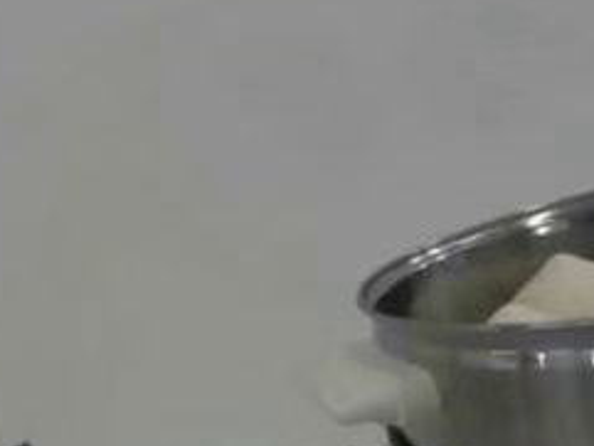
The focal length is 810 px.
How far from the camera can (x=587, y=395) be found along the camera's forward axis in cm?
30.6

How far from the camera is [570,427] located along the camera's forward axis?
1.024 ft

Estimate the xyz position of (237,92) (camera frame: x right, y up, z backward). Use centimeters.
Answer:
(-5.4, 11.1, -69.9)

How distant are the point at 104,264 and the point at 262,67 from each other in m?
0.216

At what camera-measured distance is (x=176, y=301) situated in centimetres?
70.4

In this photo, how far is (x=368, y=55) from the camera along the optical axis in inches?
28.22

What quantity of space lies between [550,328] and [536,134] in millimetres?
467

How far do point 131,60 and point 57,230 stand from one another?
0.158 metres

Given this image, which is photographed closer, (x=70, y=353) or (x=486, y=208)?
(x=70, y=353)

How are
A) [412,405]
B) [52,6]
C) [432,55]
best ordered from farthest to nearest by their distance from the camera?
[432,55] > [52,6] > [412,405]

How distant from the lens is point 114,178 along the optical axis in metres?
0.687

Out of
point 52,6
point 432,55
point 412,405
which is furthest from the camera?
point 432,55

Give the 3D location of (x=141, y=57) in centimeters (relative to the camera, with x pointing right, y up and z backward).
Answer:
(-13.4, 14.0, -68.3)

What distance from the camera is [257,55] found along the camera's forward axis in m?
0.700

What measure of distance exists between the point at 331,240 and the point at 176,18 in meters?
0.232

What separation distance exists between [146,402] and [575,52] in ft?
1.569

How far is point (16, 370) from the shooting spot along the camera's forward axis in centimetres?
68.4

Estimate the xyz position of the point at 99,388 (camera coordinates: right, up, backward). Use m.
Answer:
(-0.176, -0.146, -0.698)

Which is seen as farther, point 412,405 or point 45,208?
point 45,208

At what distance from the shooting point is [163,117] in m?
0.690

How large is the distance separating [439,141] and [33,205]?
1.166 feet

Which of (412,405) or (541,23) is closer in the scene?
(412,405)

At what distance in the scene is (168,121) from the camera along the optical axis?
691 millimetres
